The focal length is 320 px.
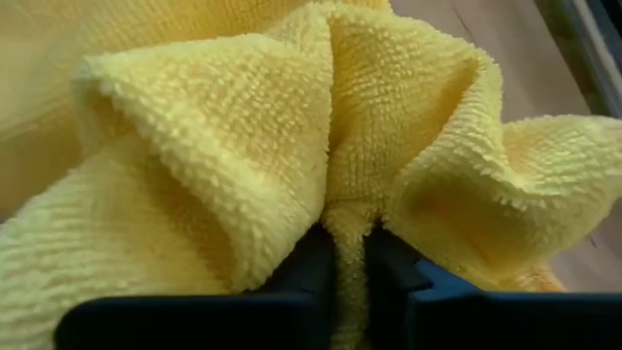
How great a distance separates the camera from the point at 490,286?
83mm

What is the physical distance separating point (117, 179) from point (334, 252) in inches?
2.12

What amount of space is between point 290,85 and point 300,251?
0.041m

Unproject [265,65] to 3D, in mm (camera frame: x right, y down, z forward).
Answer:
(-12, -27, 76)

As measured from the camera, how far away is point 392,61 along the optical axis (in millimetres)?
88

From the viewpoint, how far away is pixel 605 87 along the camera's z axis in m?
0.148

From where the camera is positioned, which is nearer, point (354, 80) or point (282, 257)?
point (282, 257)

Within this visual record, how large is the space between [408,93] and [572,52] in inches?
4.68

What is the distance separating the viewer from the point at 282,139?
0.077 meters

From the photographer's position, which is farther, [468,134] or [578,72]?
[578,72]

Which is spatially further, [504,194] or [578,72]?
[578,72]

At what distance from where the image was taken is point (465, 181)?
0.077 m

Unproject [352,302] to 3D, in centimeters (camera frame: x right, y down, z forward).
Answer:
(0.9, 3.3, 8.3)

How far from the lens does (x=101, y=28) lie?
107 mm

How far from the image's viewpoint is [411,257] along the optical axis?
0.242ft

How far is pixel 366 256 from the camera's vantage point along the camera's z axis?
83 millimetres

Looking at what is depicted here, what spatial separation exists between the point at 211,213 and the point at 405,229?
0.051 meters

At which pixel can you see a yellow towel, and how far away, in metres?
[233,146], 0.070 metres
